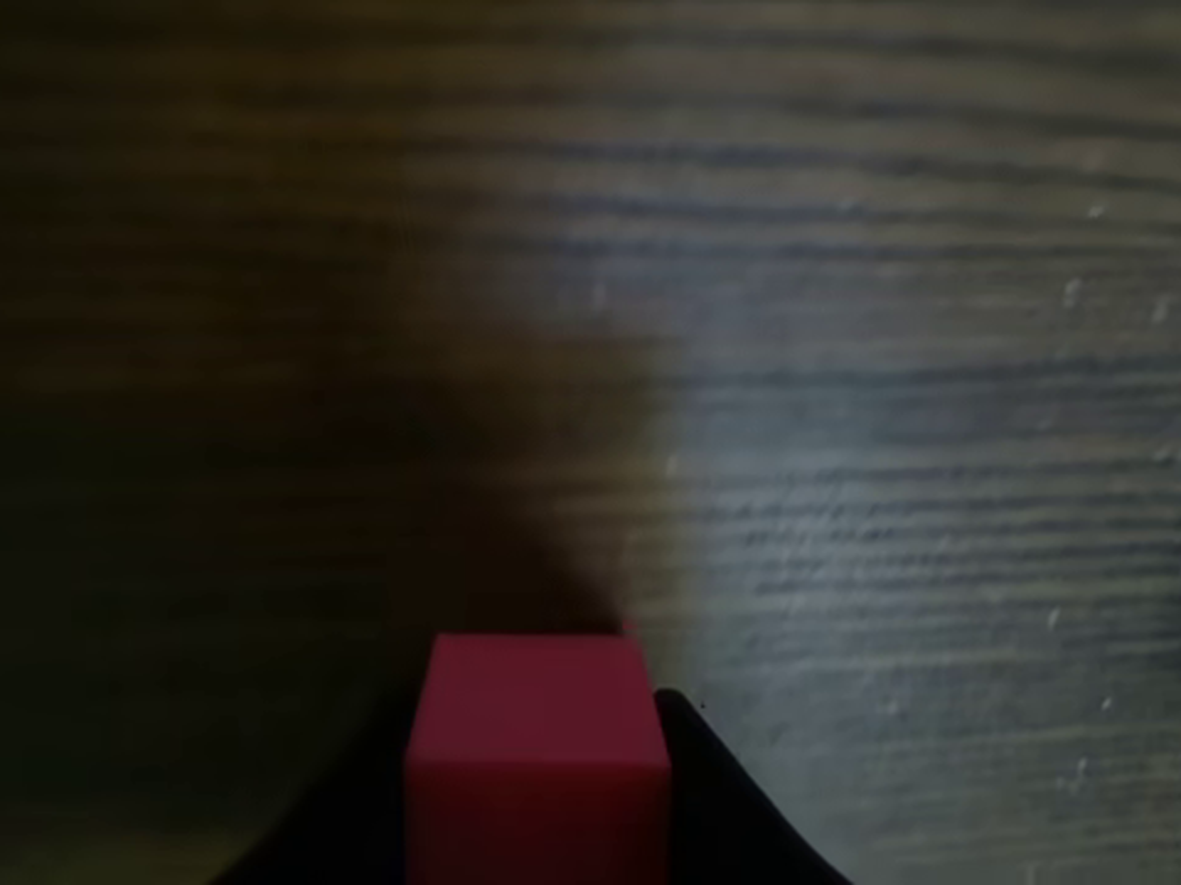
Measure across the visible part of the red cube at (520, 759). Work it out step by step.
Actual span ≈ 2.5 cm
Opposite edges: (407, 759), (668, 759)
Span in the image = 668 − 407 = 261 px
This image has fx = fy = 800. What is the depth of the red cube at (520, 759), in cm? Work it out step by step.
Distance = focal length × actual span ÷ span in the image = 800 × 2.5 ÷ 261 = 7.7 cm
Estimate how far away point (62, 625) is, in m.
0.097
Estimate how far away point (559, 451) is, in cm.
9.8
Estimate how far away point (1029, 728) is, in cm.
11.6
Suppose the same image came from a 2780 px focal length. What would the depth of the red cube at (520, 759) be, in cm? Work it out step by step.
Distance = focal length × actual span ÷ span in the image = 2780 × 2.5 ÷ 261 = 26.6 cm
